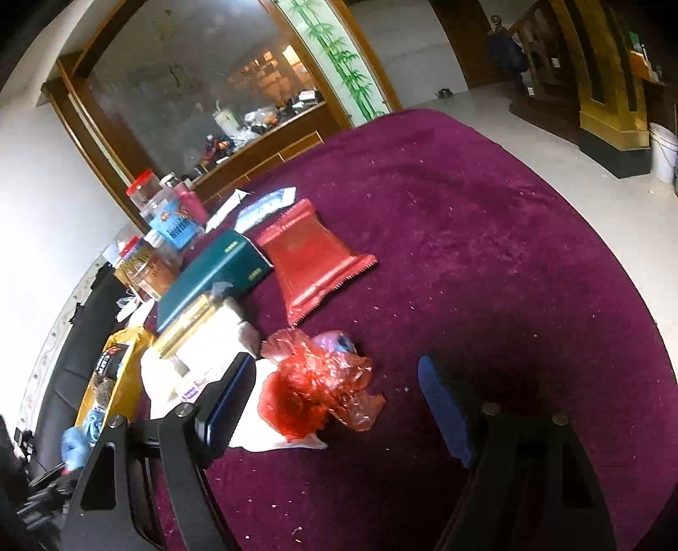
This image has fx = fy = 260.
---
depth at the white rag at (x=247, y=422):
13.8 centimetres
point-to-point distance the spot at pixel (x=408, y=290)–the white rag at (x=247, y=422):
14.0 centimetres
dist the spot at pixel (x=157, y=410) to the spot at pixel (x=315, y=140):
116.8 centimetres
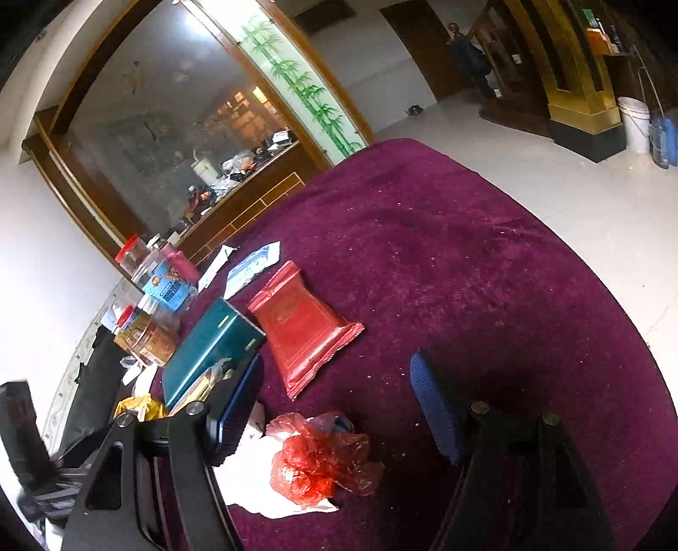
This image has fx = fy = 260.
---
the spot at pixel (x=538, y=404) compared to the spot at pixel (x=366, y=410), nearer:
the spot at pixel (x=538, y=404)
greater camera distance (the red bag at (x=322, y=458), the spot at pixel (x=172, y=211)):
the spot at pixel (x=172, y=211)
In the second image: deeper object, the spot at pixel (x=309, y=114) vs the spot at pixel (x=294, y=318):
the spot at pixel (x=309, y=114)
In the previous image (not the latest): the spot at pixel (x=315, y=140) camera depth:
105.4 centimetres
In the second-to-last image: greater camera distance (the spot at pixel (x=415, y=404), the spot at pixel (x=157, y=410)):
the spot at pixel (x=157, y=410)
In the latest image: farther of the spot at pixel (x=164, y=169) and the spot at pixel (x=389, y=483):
the spot at pixel (x=164, y=169)
